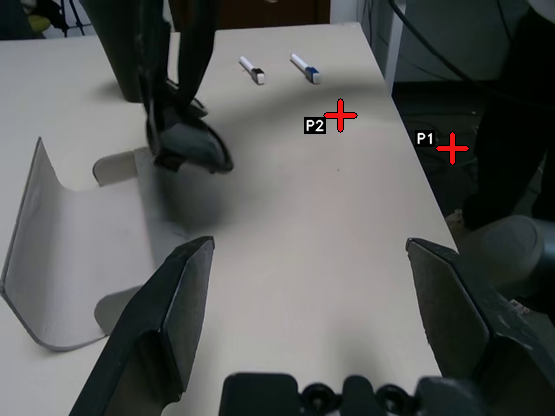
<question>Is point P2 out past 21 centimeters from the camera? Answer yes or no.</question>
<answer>Yes</answer>
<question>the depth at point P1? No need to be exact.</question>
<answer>Approx. 147 centimeters</answer>
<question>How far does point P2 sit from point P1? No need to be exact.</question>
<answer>Approx. 131 centimeters</answer>
